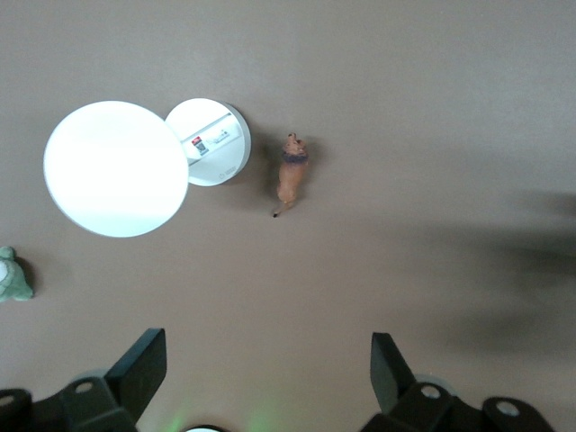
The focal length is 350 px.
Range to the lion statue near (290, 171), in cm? approx. 44.2 cm
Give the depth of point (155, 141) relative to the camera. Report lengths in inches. approx. 11.6 in
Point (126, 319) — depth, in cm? approx. 61.8 cm
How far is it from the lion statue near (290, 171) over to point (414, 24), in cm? approx. 23.9 cm
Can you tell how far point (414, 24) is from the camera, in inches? approx. 17.0 in
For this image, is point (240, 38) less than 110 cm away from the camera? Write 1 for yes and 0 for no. 1
